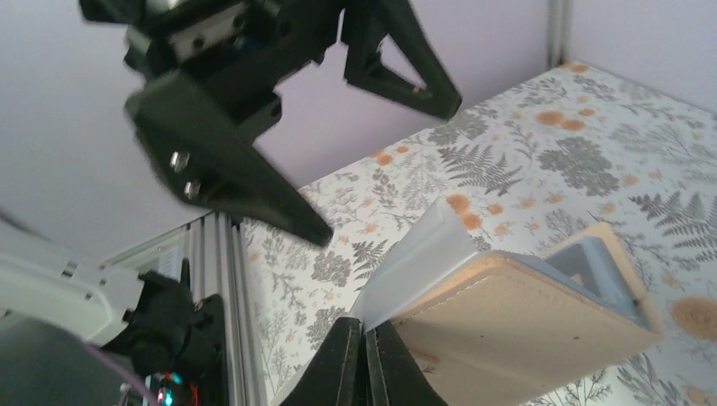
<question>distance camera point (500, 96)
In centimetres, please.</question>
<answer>68.6 cm</answer>
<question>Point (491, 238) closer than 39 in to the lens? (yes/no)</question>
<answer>yes</answer>
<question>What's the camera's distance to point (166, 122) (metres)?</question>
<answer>0.117 m</answer>
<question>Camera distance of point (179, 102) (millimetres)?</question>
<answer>119 mm</answer>
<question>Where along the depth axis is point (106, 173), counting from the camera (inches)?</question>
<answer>23.4 in</answer>
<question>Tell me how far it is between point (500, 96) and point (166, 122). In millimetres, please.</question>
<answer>682 mm</answer>
